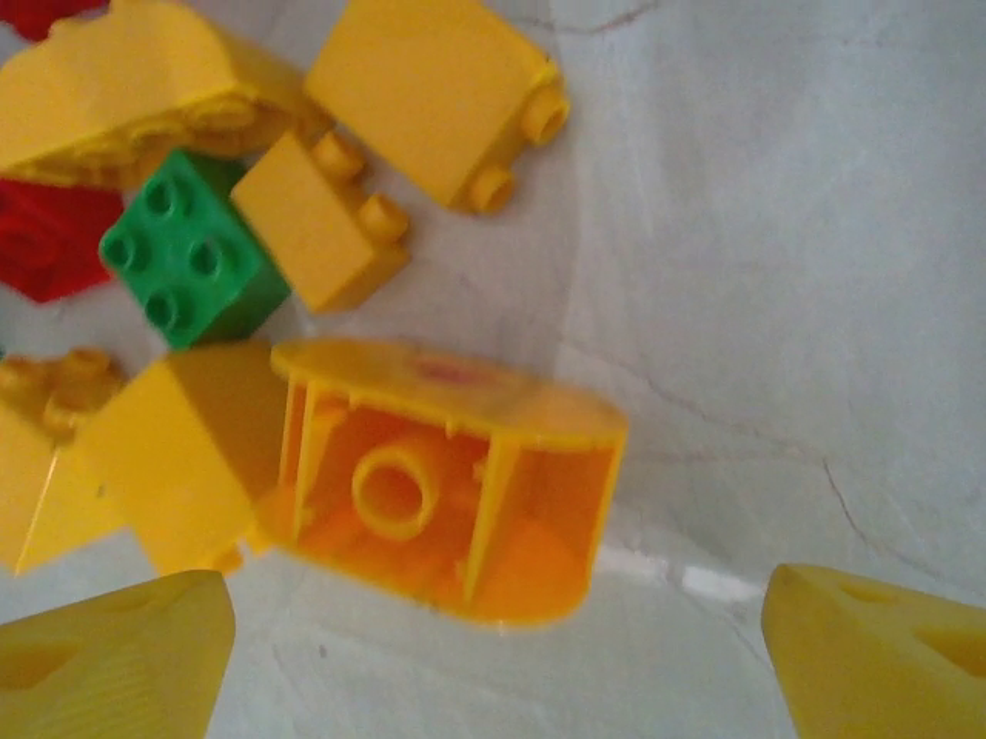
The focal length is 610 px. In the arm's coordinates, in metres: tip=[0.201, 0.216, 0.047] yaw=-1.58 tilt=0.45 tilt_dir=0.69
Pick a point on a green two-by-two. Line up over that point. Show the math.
Green two-by-two: pixel (193, 262)
Going straight down, the gripper lands at: (500, 592)
Offset right in the picture ≈ -0.068 m
Offset up in the picture ≈ 0.054 m
Picture right, in the arm's axes = (cos(yaw), sin(yaw)) = (cos(-1.58), sin(-1.58)) = (-0.009, -1.000)
Picture up, in the arm's axes = (-sin(yaw), cos(yaw)) = (1.000, -0.009)
Move = offset right × picture right + offset up × picture up = -0.068 × (-0.009, -1.000) + 0.054 × (1.000, -0.009) = (0.055, 0.068) m
Goal = tip + move = (0.201, 0.216) + (0.055, 0.068) = (0.256, 0.284) m
Distance to move = √(0.055² + 0.068²) = 0.087 m
Lined up before moving (within 0.02 m)? 0.087 ≥ 0.02, so no
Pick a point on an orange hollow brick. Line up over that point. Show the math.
Orange hollow brick: pixel (447, 493)
Going straight down, the gripper lands at: (500, 592)
Offset right in the picture ≈ -0.009 m
Offset up in the picture ≈ 0.015 m
Picture right, in the arm's axes = (cos(yaw), sin(yaw)) = (cos(-1.58), sin(-1.58)) = (-0.009, -1.000)
Picture up, in the arm's axes = (-sin(yaw), cos(yaw)) = (1.000, -0.009)
Move = offset right × picture right + offset up × picture up = -0.009 × (-0.009, -1.000) + 0.015 × (1.000, -0.009) = (0.015, 0.009) m
Goal = tip + move = (0.201, 0.216) + (0.015, 0.009) = (0.216, 0.225) m
Distance to move = √(0.015² + 0.009²) = 0.017 m
Lined up before moving (within 0.02 m)? 0.017 < 0.02, so yes
